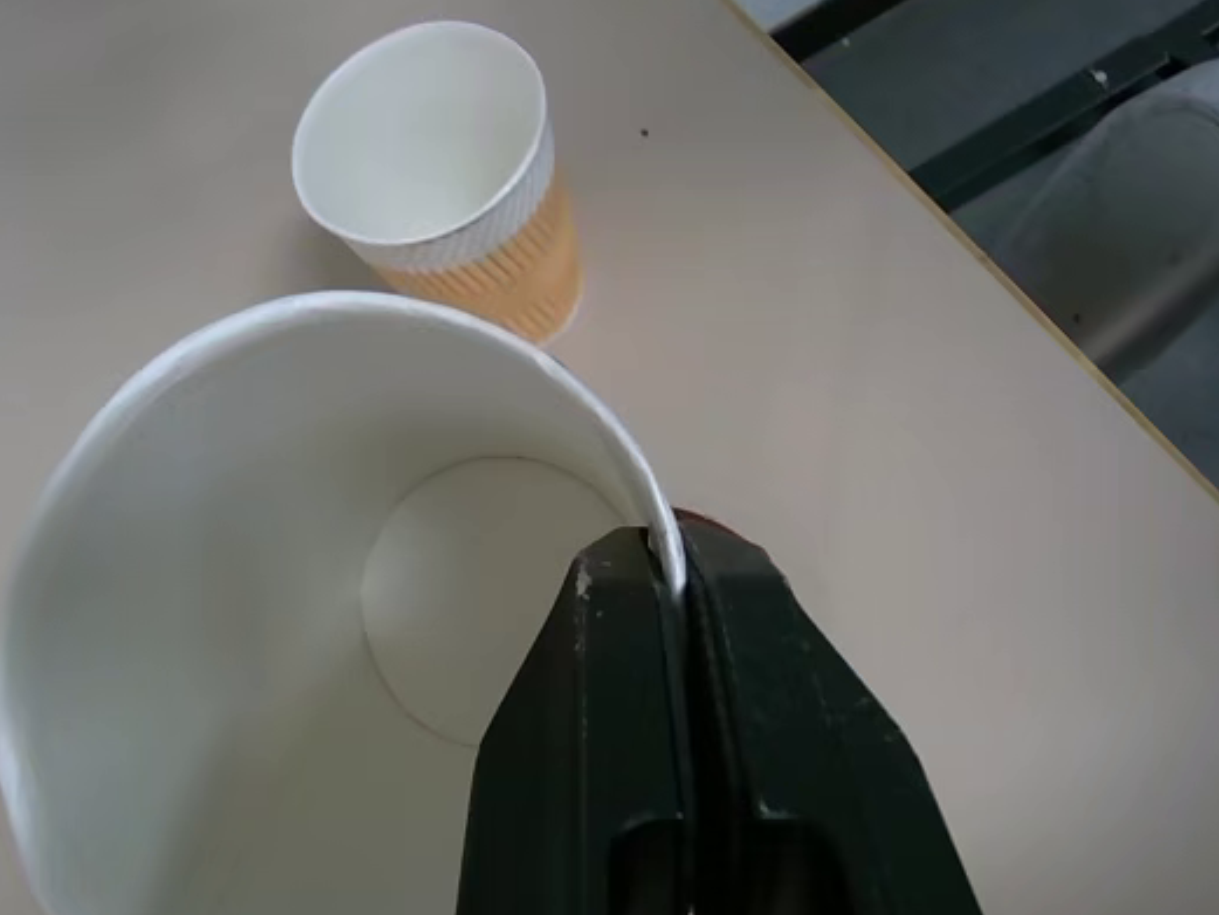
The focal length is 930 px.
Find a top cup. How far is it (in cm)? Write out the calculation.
Location: (422, 141)
Edge pixels: (315, 219), (555, 166)
Span in the image = √((555 − 315)² + (219 − 166)²) = 246 px
Actual span ≈ 6.5 cm
Distance from the camera = focal length × actual span ÷ span in the image = 930 × 6.5 ÷ 246 = 24.6 cm
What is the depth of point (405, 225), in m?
0.25
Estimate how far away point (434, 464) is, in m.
0.15
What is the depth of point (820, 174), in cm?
30.0
